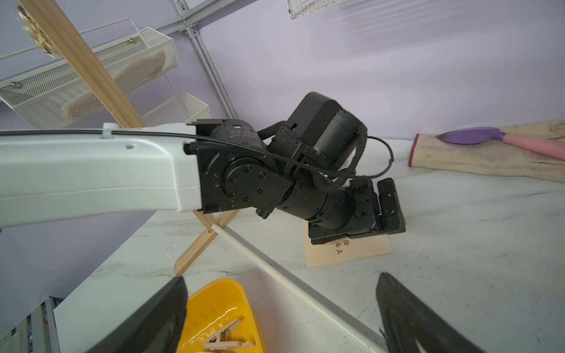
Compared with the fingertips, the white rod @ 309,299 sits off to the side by 4.3 centimeters to the right.
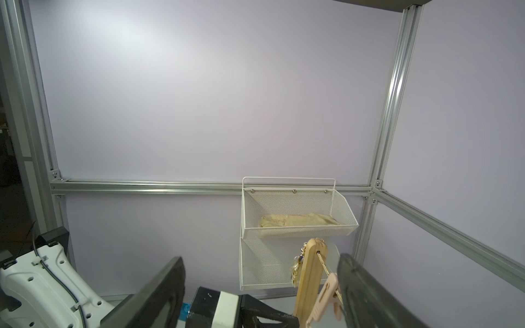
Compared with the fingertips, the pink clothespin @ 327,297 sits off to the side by 7.5 centimeters to the right.
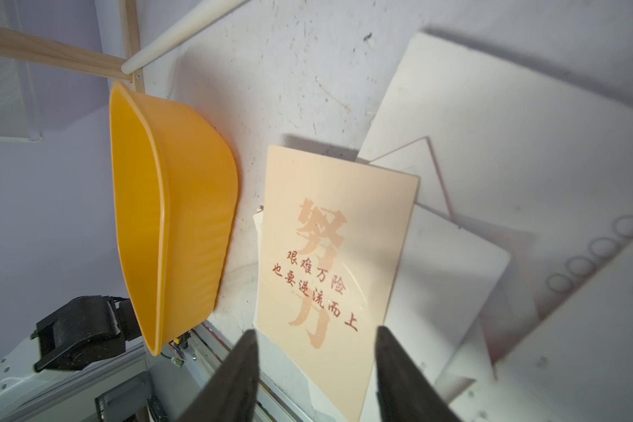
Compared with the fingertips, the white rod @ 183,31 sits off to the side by 12.0 centimeters to the left.
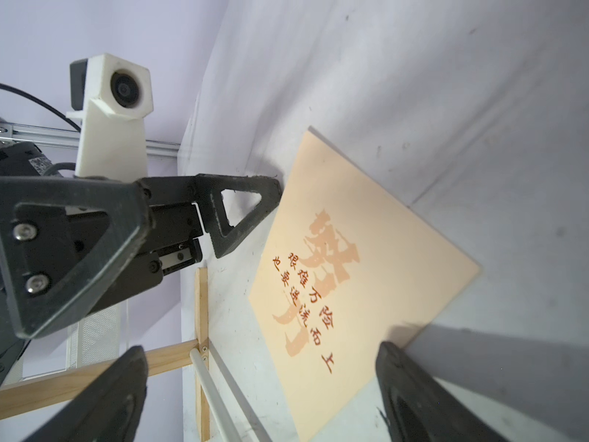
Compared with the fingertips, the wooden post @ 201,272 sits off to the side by 8.4 centimeters to the left.
